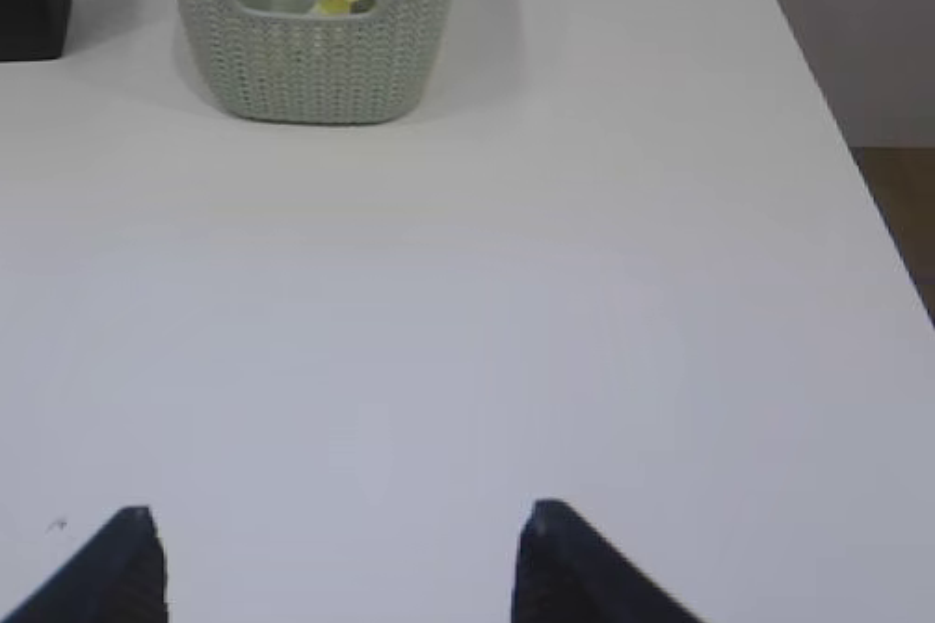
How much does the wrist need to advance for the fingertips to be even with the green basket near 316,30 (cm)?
38.8 cm.

